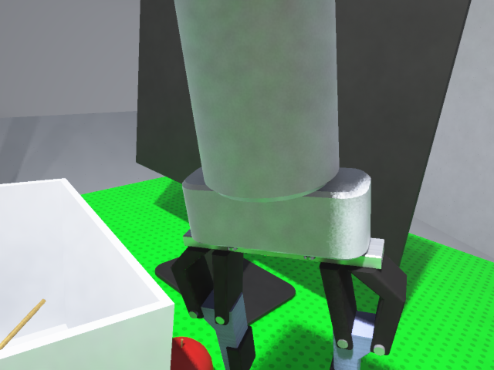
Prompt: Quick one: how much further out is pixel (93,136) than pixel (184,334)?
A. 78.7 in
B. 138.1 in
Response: B

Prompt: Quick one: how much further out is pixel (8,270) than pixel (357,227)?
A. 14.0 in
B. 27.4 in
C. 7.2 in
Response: A

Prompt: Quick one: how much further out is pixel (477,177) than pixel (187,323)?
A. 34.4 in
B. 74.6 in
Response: B

